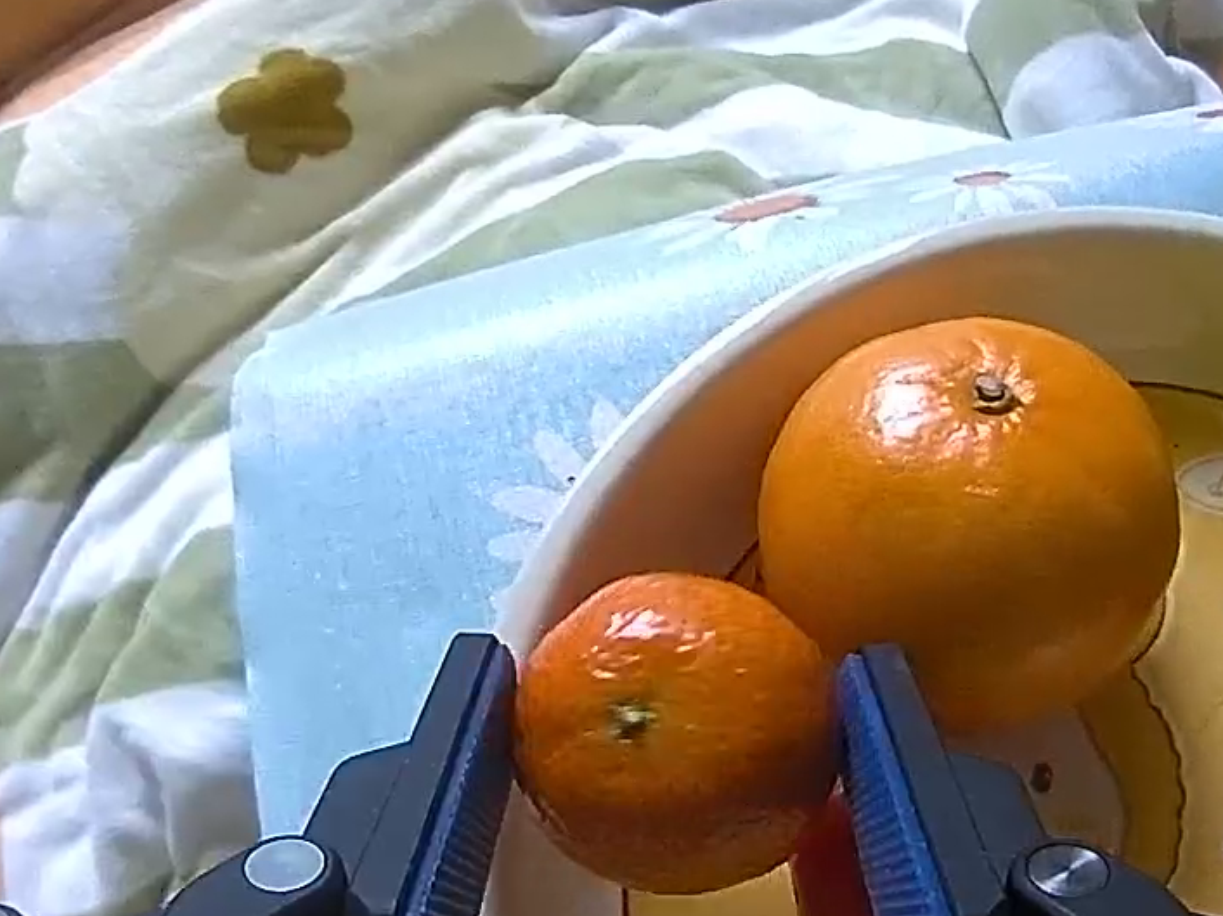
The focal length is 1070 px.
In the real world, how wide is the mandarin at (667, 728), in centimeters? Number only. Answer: 3.2
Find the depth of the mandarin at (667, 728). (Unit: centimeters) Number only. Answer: 9.6
